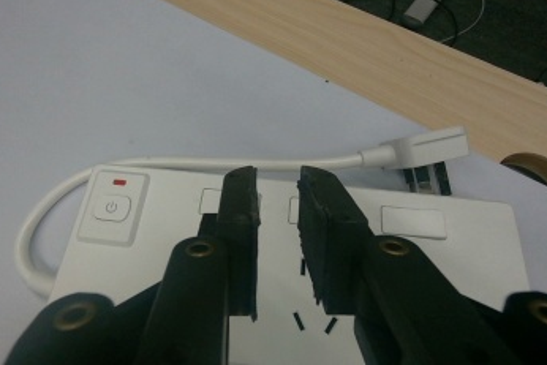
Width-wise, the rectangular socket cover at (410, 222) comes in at 13 mm.
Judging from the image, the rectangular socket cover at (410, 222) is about 29 mm long.
